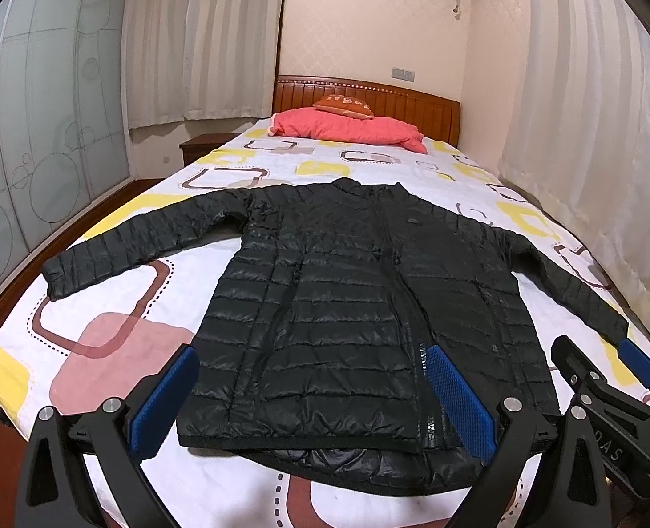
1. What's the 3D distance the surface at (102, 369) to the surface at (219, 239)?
31.5 cm
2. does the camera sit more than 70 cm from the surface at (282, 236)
nope
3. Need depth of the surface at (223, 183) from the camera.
75.3 cm
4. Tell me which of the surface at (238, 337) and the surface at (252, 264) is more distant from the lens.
the surface at (252, 264)
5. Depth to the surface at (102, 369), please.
23.0 cm
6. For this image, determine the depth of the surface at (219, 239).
48.2 cm
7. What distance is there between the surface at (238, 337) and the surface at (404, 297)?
22.3 cm
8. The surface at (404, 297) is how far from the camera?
36.2 cm
